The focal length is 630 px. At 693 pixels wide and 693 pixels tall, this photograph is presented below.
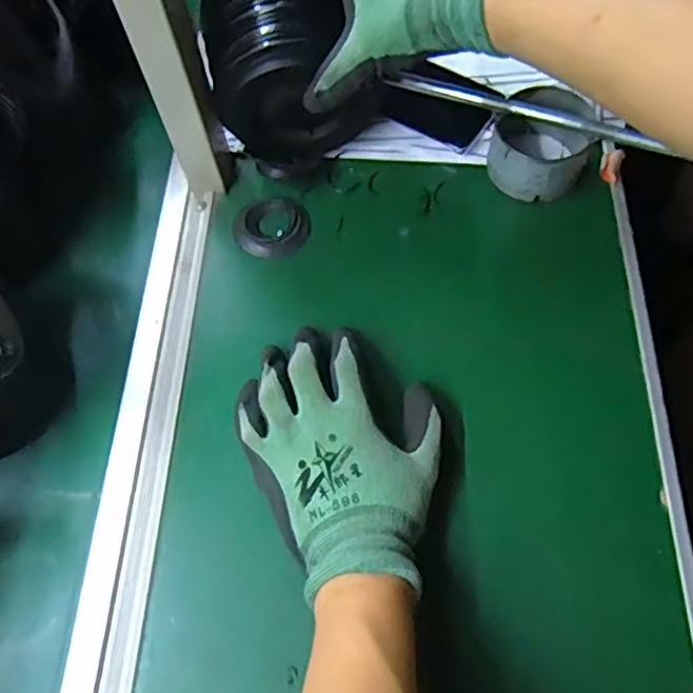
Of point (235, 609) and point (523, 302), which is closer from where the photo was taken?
point (235, 609)

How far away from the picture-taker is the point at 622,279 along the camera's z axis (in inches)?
18.84

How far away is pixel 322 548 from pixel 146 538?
12.4 centimetres

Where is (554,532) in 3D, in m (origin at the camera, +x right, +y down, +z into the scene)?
(0.131, 0.117, 0.401)

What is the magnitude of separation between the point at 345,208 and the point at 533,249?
153 mm

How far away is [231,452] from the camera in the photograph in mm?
434

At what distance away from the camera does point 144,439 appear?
436 millimetres

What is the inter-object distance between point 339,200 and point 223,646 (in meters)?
0.337

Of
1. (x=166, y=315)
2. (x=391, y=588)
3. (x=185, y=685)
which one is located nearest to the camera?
(x=391, y=588)

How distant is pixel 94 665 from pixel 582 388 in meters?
0.361

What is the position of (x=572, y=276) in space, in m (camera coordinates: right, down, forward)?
(0.173, -0.054, 0.487)

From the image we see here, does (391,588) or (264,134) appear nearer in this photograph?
(391,588)

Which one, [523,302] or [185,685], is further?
[523,302]

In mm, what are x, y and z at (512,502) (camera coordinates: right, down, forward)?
(107, 101, 410)

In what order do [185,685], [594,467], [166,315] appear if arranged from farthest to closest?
[166,315], [594,467], [185,685]

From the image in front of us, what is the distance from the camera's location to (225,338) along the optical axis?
0.476m

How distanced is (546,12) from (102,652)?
42.8cm

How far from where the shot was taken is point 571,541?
39.8cm

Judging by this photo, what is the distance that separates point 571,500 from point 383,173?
0.974ft

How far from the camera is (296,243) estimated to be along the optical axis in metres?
0.502

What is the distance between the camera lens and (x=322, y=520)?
1.217 ft

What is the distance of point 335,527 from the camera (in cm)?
36.6

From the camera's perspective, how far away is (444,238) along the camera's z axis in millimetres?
506
